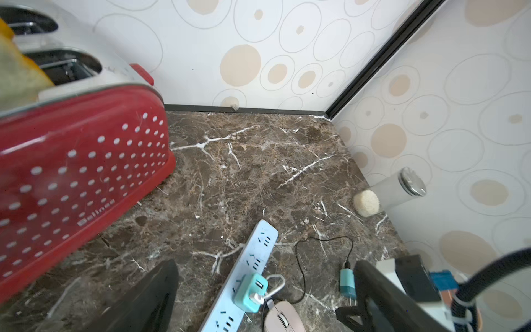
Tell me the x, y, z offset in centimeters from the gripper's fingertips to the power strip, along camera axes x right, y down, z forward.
(-5.5, 15.1, 16.6)
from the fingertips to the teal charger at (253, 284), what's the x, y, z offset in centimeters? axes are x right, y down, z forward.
(-1.3, 10.2, 16.0)
